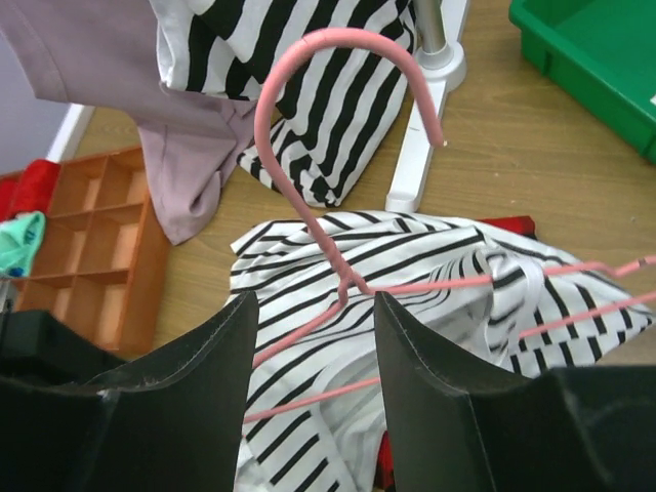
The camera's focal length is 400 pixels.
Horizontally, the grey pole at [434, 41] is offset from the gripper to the right.
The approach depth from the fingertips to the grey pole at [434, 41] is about 34 centimeters.
